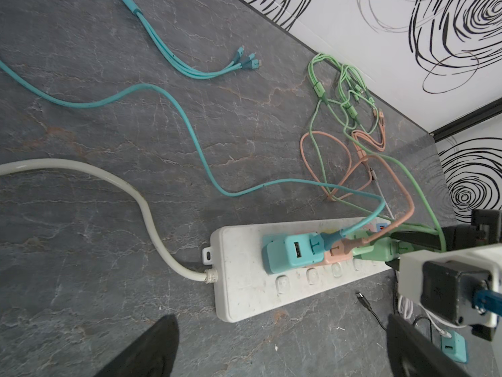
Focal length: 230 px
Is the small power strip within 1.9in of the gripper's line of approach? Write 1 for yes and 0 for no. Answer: 0
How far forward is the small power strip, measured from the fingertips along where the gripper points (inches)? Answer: 3.4in
